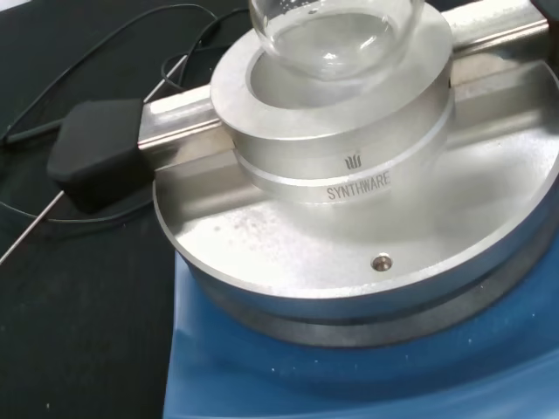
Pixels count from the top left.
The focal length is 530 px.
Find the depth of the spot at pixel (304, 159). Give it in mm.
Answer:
Maybe 153 mm.
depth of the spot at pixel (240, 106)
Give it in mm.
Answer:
It's 163 mm away.
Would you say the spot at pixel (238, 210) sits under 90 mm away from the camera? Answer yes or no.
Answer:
No
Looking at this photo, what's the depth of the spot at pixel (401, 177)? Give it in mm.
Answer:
The depth is 160 mm.
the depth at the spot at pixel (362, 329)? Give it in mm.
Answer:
The depth is 159 mm.
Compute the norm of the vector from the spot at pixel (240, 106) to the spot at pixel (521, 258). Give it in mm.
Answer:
That's roughly 96 mm.
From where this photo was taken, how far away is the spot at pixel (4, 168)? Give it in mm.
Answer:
Roughly 397 mm.
